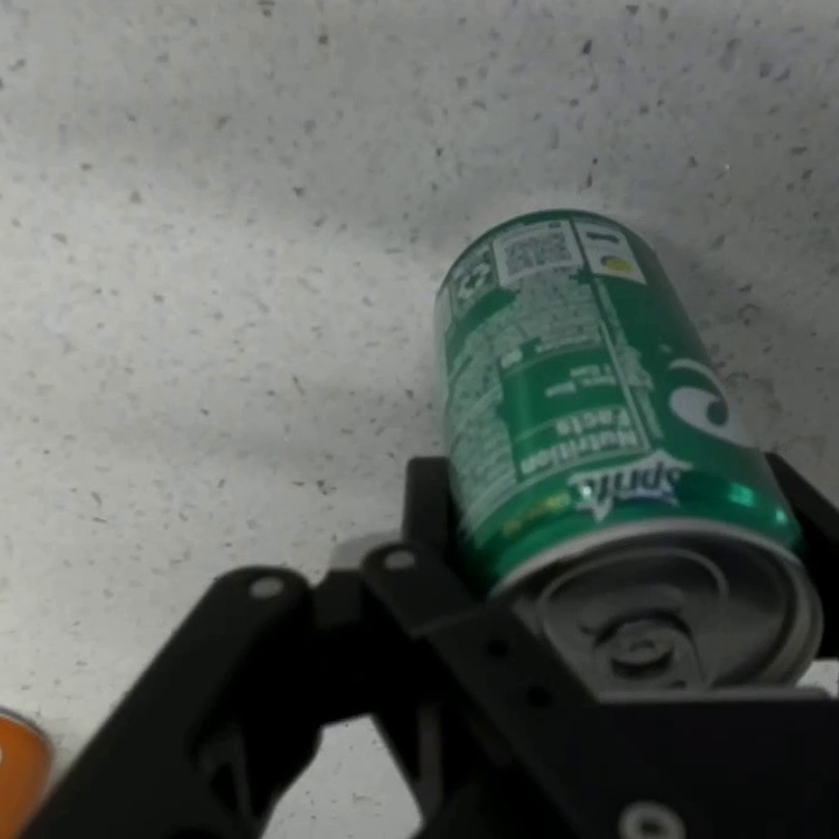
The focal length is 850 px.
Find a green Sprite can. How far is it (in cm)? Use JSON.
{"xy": [630, 528], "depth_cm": 12.3}
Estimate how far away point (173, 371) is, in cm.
21.6
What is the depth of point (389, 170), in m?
0.188
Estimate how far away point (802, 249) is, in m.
0.207
